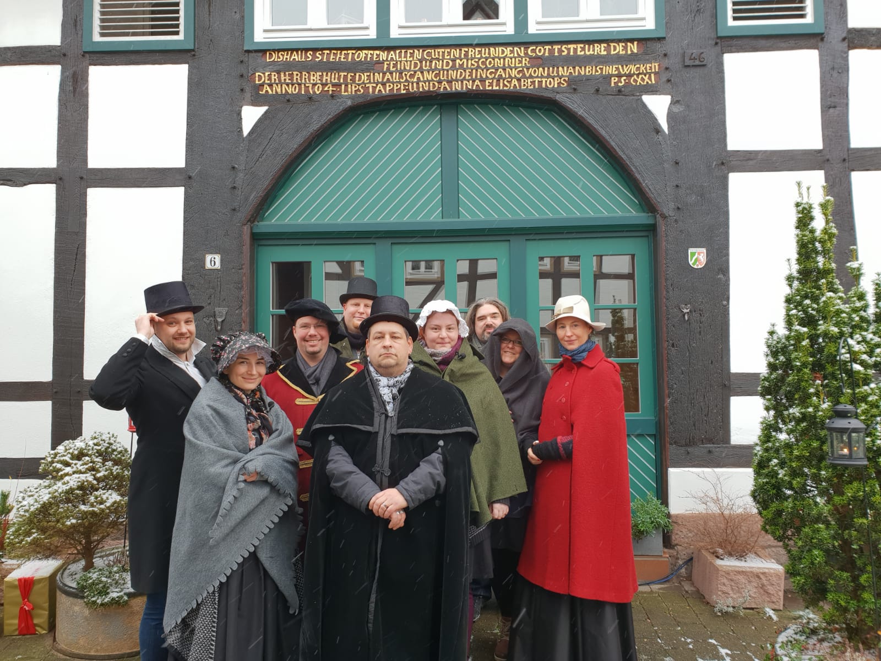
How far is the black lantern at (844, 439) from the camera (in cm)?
264.1
